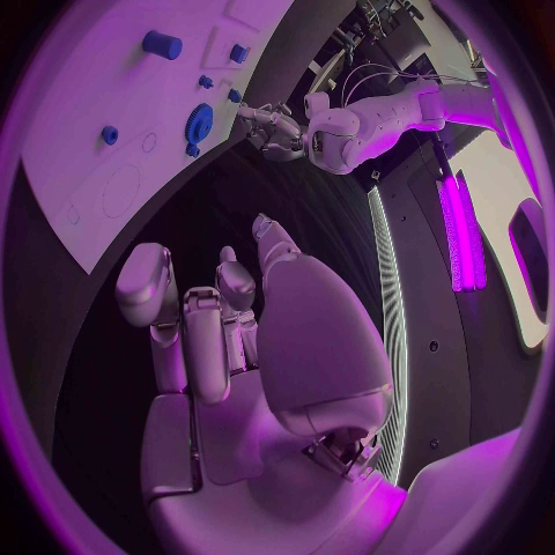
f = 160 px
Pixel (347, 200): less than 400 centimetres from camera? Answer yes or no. Yes
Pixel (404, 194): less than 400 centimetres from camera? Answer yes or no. Yes
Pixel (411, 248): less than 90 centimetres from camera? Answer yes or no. No
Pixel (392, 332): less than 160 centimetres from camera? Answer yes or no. Yes
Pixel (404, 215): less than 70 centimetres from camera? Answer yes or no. No
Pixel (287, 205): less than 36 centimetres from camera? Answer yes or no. No
